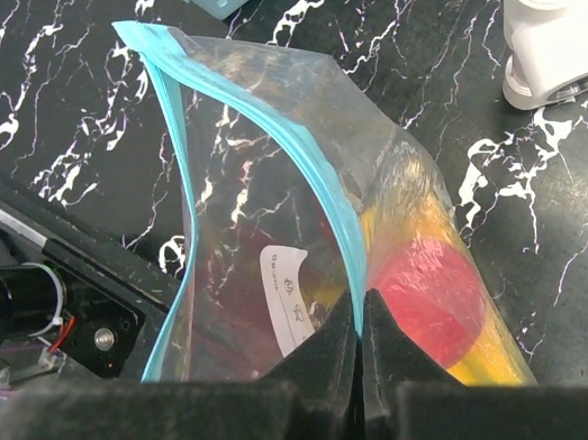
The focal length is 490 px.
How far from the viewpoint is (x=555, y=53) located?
183 mm

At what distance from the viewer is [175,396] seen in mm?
36

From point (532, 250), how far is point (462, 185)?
69 millimetres

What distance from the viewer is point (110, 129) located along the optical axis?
0.466m

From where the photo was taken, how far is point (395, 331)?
4.11 inches

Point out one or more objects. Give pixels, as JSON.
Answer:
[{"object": "clear zip-top bag", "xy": [260, 241]}, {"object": "red fruit", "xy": [428, 298]}, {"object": "white label", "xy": [285, 286]}]

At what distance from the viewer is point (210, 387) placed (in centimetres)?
3.6

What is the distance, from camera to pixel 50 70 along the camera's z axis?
49.3cm

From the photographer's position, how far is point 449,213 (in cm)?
34.8

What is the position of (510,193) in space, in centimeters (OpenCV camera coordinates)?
(15.7, -1.9, 33.4)

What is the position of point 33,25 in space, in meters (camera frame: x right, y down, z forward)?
(-0.241, -0.183, 0.502)

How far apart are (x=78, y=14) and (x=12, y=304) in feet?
0.871

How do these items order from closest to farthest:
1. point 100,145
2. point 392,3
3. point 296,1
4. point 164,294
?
1. point 392,3
2. point 296,1
3. point 164,294
4. point 100,145

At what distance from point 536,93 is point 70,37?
0.435 m

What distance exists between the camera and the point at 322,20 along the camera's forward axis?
0.392 metres

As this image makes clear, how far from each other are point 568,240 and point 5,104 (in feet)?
1.705

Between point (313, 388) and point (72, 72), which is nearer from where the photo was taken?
point (313, 388)

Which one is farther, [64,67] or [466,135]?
[64,67]
